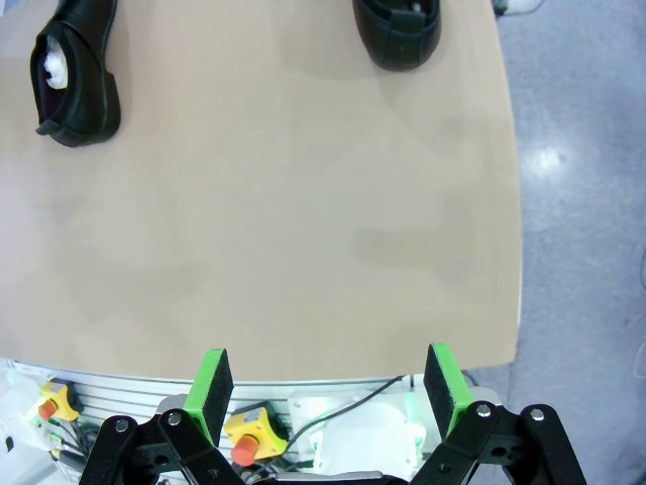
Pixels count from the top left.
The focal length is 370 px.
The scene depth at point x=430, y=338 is three hundred sixty-three millimetres.
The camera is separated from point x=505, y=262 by three hundred thirty-four millimetres.
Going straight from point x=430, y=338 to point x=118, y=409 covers six hundred fifty-two millimetres.
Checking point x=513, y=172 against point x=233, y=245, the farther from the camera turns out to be point x=233, y=245.
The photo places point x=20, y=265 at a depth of four hundred twenty-four millimetres.
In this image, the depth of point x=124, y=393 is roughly six hundred twenty millimetres.
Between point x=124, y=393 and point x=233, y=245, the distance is four hundred ninety millimetres.
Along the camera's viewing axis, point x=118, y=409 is six hundred thirty-eight millimetres out.
